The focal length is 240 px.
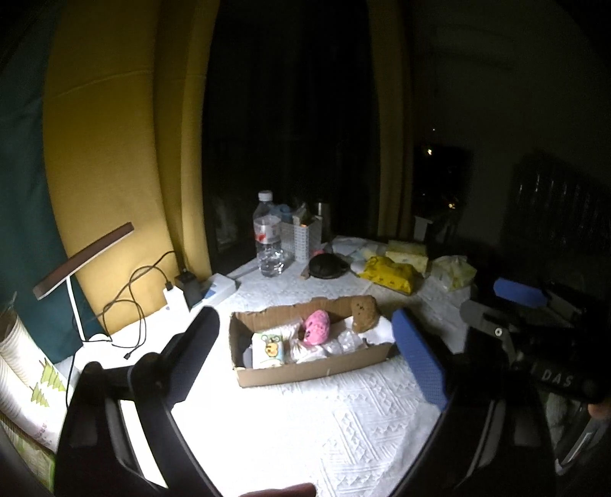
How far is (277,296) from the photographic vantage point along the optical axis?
21.63 inches

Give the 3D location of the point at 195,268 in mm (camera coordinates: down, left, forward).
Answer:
(50, 250, 500)

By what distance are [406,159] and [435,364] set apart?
3.427 ft

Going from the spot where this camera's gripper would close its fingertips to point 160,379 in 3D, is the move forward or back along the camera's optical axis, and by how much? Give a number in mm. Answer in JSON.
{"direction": "back", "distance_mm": 71}

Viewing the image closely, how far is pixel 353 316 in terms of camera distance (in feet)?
1.32

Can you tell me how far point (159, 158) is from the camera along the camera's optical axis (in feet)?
1.11

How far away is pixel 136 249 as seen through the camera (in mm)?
355

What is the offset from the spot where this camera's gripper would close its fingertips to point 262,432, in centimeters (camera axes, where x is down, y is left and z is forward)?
(22.8, 5.9, 12.1)

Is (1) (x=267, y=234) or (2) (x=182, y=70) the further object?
(1) (x=267, y=234)

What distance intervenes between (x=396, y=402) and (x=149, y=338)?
0.48 meters

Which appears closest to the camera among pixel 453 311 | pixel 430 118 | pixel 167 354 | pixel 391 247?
pixel 167 354

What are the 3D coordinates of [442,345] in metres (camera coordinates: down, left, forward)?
(0.041, -0.057, 0.079)

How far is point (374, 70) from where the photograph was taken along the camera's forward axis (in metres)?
0.75

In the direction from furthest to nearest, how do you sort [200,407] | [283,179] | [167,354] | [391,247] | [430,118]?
1. [430,118]
2. [283,179]
3. [391,247]
4. [200,407]
5. [167,354]

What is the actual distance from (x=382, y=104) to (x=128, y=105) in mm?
895

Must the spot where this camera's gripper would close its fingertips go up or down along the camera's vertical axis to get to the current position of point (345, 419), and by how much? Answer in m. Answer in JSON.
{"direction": "down", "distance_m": 0.220}

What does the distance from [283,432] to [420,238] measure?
125.1 cm

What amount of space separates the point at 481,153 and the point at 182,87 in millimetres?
2175

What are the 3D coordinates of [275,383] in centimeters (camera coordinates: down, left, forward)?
(21.7, 4.5, 32.7)

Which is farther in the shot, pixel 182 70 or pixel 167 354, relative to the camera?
pixel 182 70

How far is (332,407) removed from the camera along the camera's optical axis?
0.29 metres

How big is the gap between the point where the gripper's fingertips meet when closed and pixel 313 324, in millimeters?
280

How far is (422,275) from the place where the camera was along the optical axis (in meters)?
0.60

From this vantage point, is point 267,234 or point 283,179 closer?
point 267,234

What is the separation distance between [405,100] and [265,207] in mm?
774

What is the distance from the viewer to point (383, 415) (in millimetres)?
273

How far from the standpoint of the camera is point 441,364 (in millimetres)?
68
